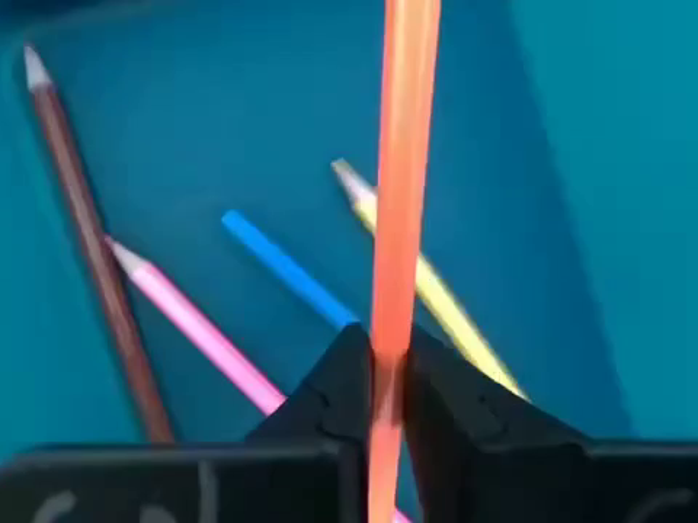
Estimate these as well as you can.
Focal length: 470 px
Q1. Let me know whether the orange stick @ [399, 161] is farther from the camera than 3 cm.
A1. Yes.

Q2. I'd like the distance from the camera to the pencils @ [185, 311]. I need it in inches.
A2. It's roughly 5.5 in from the lens.

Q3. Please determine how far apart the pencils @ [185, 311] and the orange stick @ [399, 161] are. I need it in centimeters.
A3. Estimated: 9.4 cm.

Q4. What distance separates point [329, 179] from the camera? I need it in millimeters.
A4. The camera is 149 mm from point [329, 179].

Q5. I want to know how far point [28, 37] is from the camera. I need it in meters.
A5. I'd say 0.132 m.

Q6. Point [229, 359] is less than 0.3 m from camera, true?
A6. Yes.

